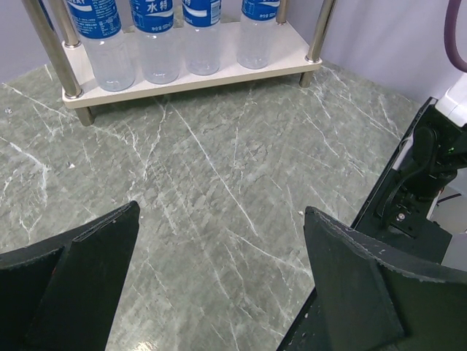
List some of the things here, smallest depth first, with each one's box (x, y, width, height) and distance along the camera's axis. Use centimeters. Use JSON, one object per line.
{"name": "clear plastic bottle", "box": [67, 0, 68, 91], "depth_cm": 39.8}
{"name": "clear plastic bottle", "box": [130, 0, 50, 84], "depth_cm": 45.5}
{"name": "clear plastic bottle", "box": [237, 0, 42, 69], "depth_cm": 49.8}
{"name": "clear plastic bottle", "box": [183, 0, 38, 75], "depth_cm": 49.8}
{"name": "white shelf rack", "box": [22, 0, 314, 126], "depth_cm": 60.0}

